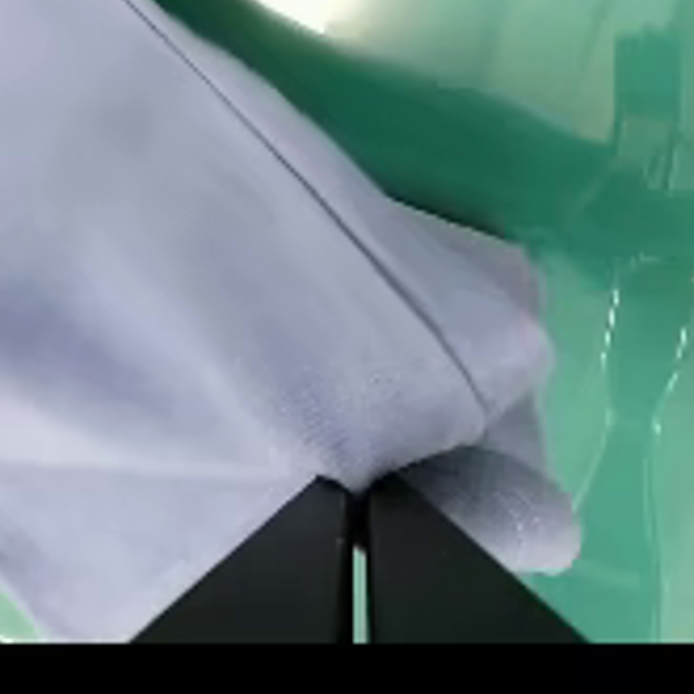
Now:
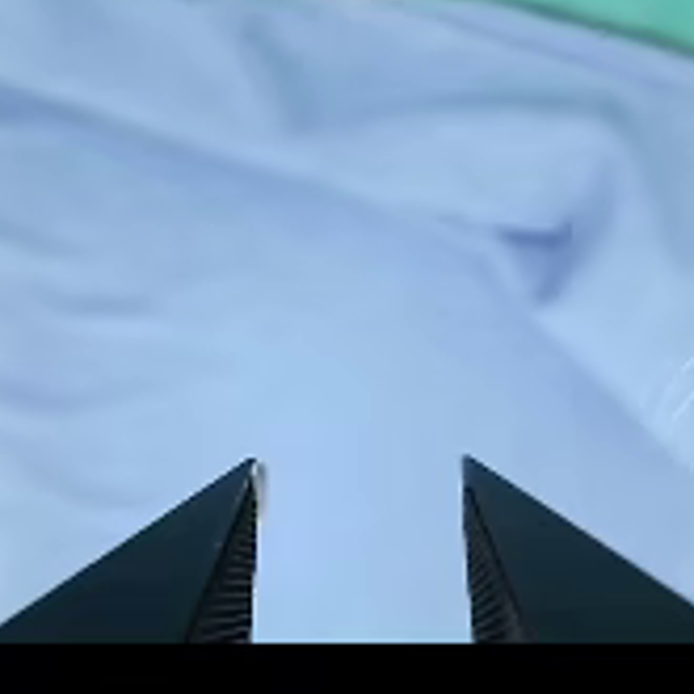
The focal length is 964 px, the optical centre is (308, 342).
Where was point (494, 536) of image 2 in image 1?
on the gripper
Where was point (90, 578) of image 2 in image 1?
on the gripper
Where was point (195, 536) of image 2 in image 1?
on the gripper
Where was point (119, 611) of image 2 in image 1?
on the gripper
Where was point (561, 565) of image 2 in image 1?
on the gripper
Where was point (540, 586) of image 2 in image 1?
on the gripper
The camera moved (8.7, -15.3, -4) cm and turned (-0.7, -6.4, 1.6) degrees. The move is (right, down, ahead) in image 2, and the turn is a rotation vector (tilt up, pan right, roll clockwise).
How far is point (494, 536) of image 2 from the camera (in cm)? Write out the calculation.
In image 1: it moves with the camera, so can't triangulate
Depth ~ 15.1 cm
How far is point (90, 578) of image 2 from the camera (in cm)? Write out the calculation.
In image 1: it moves with the camera, so can't triangulate
Depth ~ 11.9 cm
